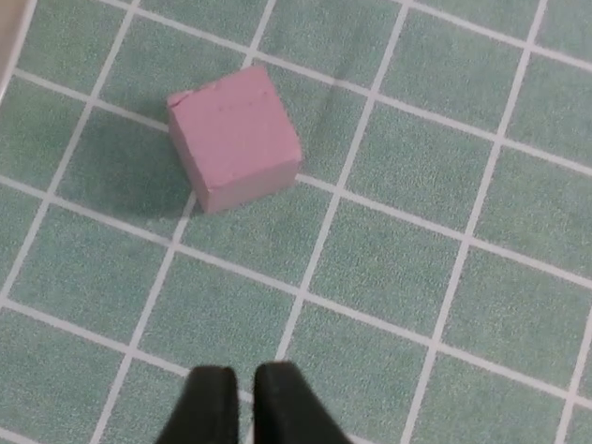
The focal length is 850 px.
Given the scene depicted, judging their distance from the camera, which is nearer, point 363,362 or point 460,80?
point 363,362

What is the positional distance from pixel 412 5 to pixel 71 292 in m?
0.174

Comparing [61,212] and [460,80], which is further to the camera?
[460,80]

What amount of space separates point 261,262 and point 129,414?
0.071m

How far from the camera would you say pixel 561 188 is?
0.329 m

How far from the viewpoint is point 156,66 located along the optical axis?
324 mm

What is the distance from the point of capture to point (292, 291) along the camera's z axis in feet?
1.012

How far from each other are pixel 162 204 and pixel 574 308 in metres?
0.153

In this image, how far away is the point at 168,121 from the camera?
294 millimetres

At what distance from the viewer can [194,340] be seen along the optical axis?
30.1cm

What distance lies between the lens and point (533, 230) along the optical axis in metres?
0.323

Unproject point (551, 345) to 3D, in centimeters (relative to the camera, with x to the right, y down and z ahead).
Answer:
(8.9, 4.3, 31.3)

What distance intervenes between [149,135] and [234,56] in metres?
0.046

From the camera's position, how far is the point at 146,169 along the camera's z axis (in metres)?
0.314

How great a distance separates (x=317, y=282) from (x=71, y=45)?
5.19 inches

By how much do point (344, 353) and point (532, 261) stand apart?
0.253 feet

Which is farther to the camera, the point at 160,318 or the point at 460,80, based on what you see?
the point at 460,80

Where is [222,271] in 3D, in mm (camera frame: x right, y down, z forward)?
(-27, 18, 307)

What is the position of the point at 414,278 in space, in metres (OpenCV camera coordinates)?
(0.043, 0.020, 0.314)

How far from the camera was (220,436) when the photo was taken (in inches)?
3.69

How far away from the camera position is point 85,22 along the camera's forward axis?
326 mm
